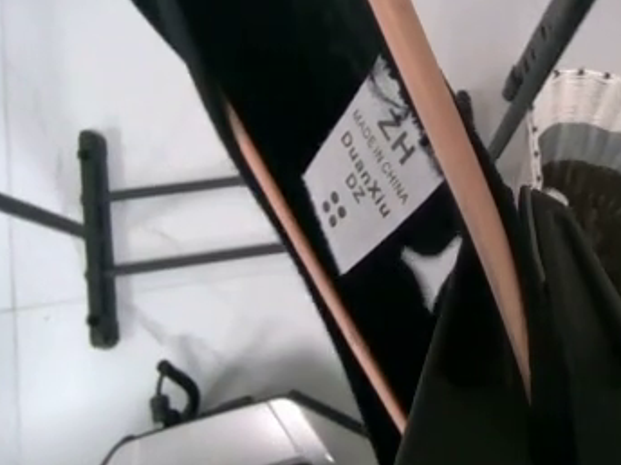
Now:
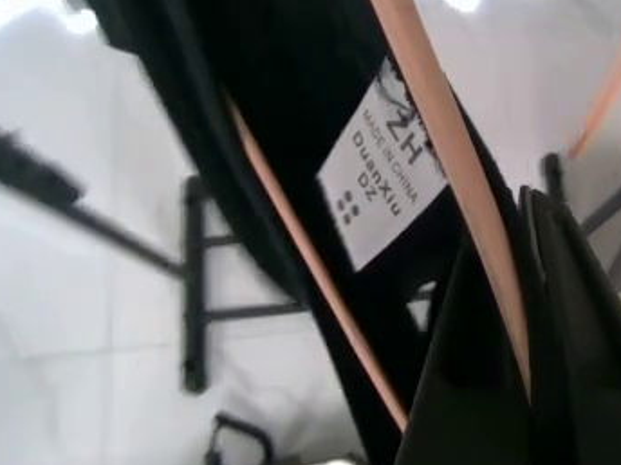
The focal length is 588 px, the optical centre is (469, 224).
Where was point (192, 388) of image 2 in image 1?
[100, 342]
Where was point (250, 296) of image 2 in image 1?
[155, 249]
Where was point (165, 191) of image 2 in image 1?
[65, 147]
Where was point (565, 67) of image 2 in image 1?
[476, 0]
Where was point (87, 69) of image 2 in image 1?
out of view
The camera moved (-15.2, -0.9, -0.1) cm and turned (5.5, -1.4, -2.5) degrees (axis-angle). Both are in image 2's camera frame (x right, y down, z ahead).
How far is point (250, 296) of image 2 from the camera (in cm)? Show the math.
Match in image 1: (155, 249)
Lens distortion: small
With the camera's turn undone = (155, 249) rotated by (-5.5, 1.4, 2.5) degrees = (169, 292)
Parallax in x = 169 - 250 = -81 px
Pixels from centre = 169 - 469 = -300 px
Depth = (focal length × move right - pixels from centre × move ahead) / parallax = (588 × (-15.2) - (-300) × (-0.1)) / (-81) = (-8937.6 - 30) / (-81) = -8967.6 / (-81) = 110.7 cm
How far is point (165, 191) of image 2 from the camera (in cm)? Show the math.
Match in image 1: (65, 147)
Lens distortion: too large to triangulate
Depth by eye ≈ 113.3 cm
